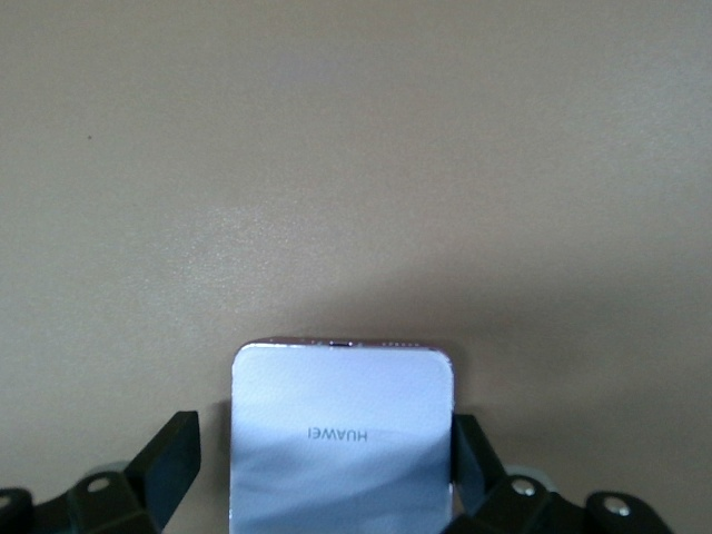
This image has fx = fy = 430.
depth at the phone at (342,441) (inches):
5.6
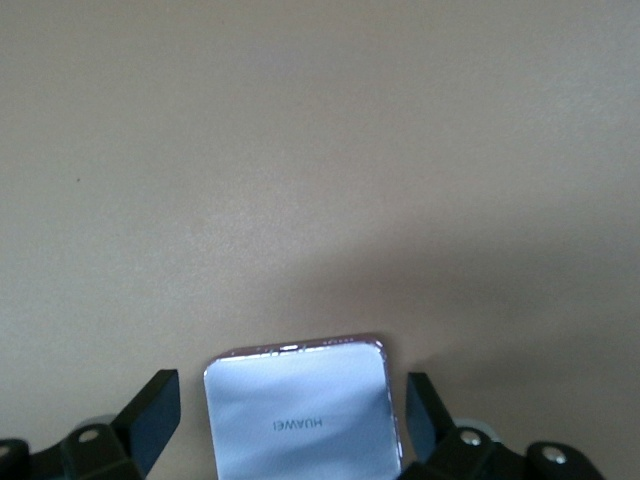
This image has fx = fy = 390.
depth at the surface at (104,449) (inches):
4.0
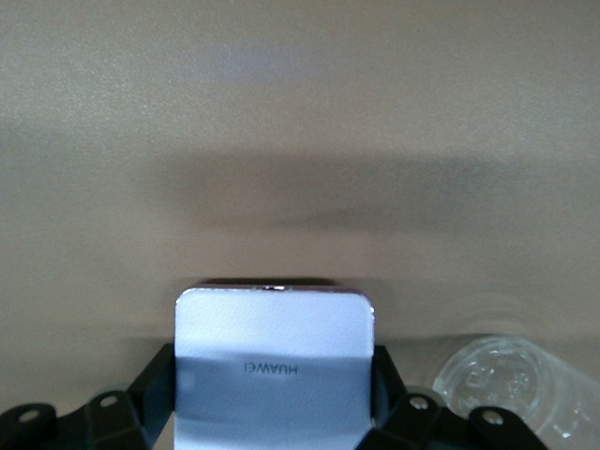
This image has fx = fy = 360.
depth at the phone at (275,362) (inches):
5.1
